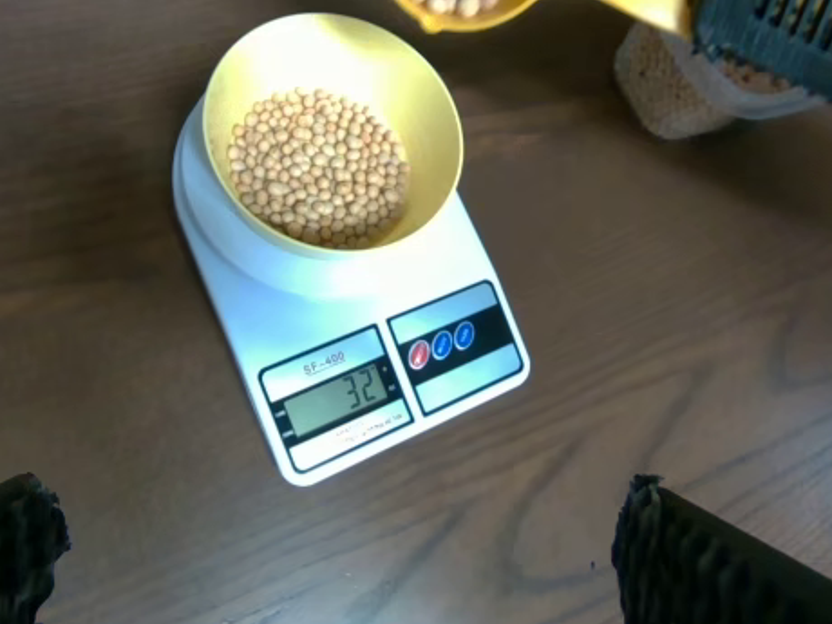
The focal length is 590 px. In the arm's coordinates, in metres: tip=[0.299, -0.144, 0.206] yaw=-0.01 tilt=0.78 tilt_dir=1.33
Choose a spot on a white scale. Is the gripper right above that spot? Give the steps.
White scale: pixel (373, 337)
Where the gripper would land: (244, 499)
Error right in the image ≈ 0.060 m
Error up in the image ≈ 0.082 m
Image right, in the arm's axes = (cos(yaw), sin(yaw)) = (cos(-0.01), sin(-0.01)) = (1.000, -0.010)
Image up, in the arm's axes = (-sin(yaw), cos(yaw)) = (0.010, 1.000)
Move = error right * image right + error up * image up = 0.060 * (1.000, -0.010) + 0.082 * (0.010, 1.000) = (0.061, 0.081) m
New position = tip + move = (0.299, -0.144) + (0.061, 0.081) = (0.360, -0.063) m
Length of the move = sqrt(0.061^2 + 0.081^2) = 0.101 m
Lined up (within 0.02 m)? 0.101 >= 0.02, so no
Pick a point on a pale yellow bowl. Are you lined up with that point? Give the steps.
Pale yellow bowl: pixel (313, 49)
Where the gripper would land: (244, 499)
Error right in the image ≈ 0.015 m
Error up in the image ≈ 0.208 m
Image right, in the arm's axes = (cos(yaw), sin(yaw)) = (cos(-0.01), sin(-0.01)) = (1.000, -0.010)
Image up, in the arm's axes = (-sin(yaw), cos(yaw)) = (0.010, 1.000)
Move = error right * image right + error up * image up = 0.015 * (1.000, -0.010) + 0.208 * (0.010, 1.000) = (0.017, 0.208) m
New position = tip + move = (0.299, -0.144) + (0.017, 0.208) = (0.316, 0.064) m
Length of the move = sqrt(0.017^2 + 0.208^2) = 0.209 m
Lined up (within 0.02 m)? 0.209 >= 0.02, so no
